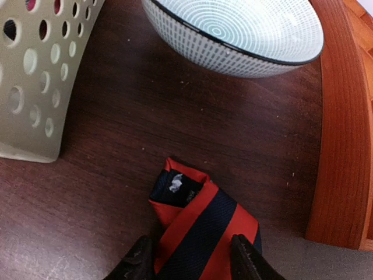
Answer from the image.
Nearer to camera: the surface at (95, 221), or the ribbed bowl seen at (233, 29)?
The surface at (95, 221).

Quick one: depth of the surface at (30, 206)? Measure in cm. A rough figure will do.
Estimated at 8 centimeters.

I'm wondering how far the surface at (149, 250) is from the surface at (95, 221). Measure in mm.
The distance is about 33 millimeters.

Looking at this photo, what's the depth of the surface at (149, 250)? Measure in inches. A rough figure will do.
I'd say 3 inches.

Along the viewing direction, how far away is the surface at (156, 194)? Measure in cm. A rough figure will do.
10 centimeters or so.

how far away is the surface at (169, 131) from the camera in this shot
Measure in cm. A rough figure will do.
I'd estimate 11 centimeters.

